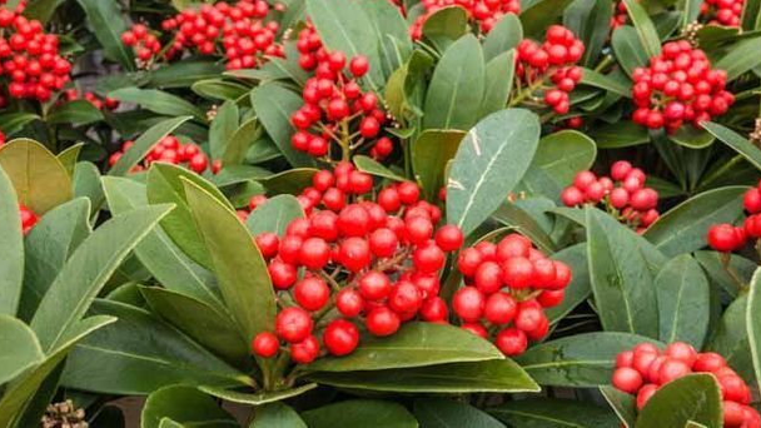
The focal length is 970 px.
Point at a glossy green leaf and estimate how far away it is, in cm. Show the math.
Position in the image: (412, 349)
Opposite edges: (307, 367), (487, 342)
Span in the image = √((487 - 307)² + (367 - 342)²) = 182 px
Actual span ≈ 5.2 cm
Depth = focal length × actual span / span in the image = 970 × 5.2 / 182 = 27.7 cm
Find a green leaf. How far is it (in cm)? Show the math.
Position in the image: (437, 379)
Opposite edges: (309, 377), (532, 379)
Span in the image = √((532 - 309)² + (379 - 377)²) = 223 px
Actual span ≈ 6.5 cm
Depth = focal length × actual span / span in the image = 970 × 6.5 / 223 = 28.3 cm
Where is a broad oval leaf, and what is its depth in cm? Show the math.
Position in the image: (490, 165)
Opposite edges: (454, 222), (525, 110)
Span in the image = √((525 - 454)² + (222 - 110)²) = 133 px
Actual span ≈ 4.7 cm
Depth = focal length × actual span / span in the image = 970 × 4.7 / 133 = 34.3 cm
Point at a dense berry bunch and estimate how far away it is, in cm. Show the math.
Position in the image: (353, 265)
Opposite edges: (253, 351), (433, 205)
Span in the image = √((433 - 253)² + (351 - 205)²) = 232 px
Actual span ≈ 6.8 cm
Depth = focal length × actual span / span in the image = 970 × 6.8 / 232 = 28.4 cm
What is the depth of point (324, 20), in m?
0.462
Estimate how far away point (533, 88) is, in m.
0.460
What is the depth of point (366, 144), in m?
0.465
